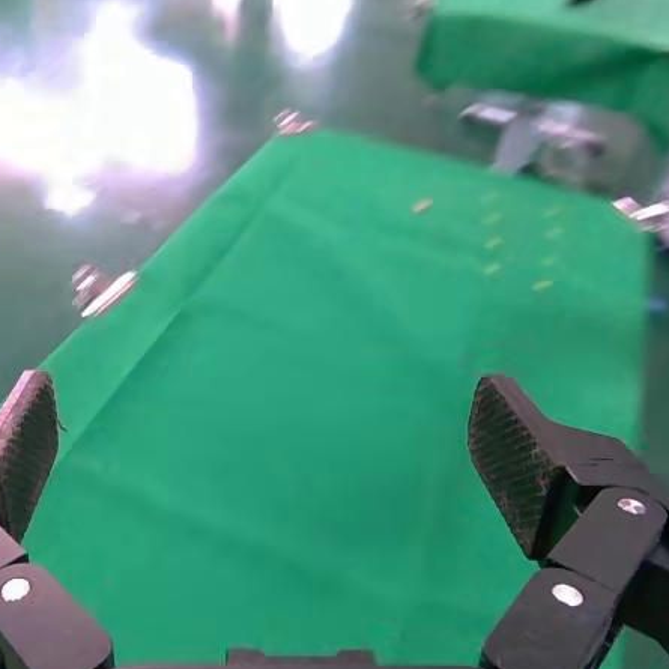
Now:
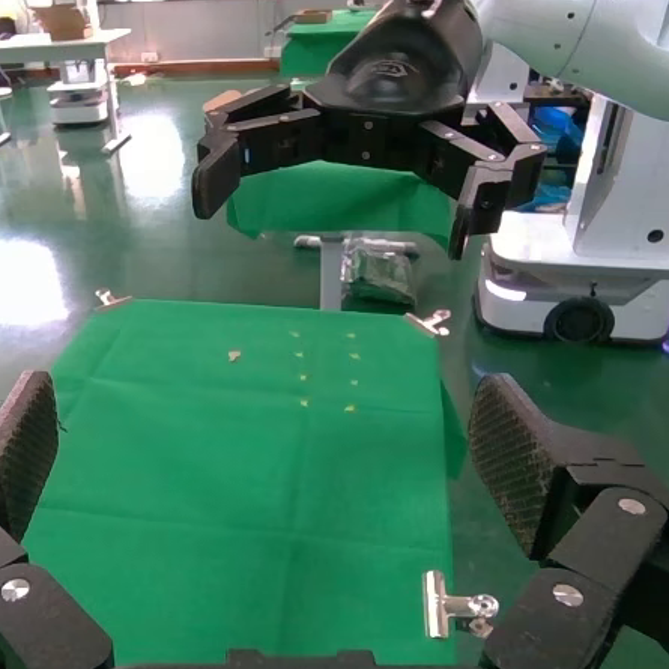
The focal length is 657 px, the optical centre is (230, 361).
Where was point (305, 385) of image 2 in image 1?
[495, 252]
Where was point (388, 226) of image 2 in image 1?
[603, 102]
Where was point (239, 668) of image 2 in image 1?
on the gripper
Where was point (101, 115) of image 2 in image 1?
out of view
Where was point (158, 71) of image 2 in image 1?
out of view
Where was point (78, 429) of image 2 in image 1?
[254, 247]
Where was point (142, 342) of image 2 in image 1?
[322, 174]
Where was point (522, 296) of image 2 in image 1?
out of view
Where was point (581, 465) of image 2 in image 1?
on the gripper
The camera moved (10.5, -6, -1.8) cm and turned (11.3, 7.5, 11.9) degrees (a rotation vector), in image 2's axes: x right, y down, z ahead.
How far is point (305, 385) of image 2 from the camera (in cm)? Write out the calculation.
Match in image 1: (495, 252)
Lens distortion: small
Corrected for the turn = (495, 252) rotated by (-11.3, -7.5, -11.9) degrees = (383, 343)
Shift in x = 383 - 305 = 78 px
Pixels from centre = 383 - 230 = 153 px
Depth = (focal length * move right - pixels from centre * move ahead) / shift = (657 * 10.5 - 153 * (-1.8)) / 78 = (6898.5 - (-275.4)) / 78 = 7173.9 / 78 = 92.0 cm
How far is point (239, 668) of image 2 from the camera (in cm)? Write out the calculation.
Match in image 1: it moves with the camera, so can't triangulate
Estimated depth ~ 7.2 cm
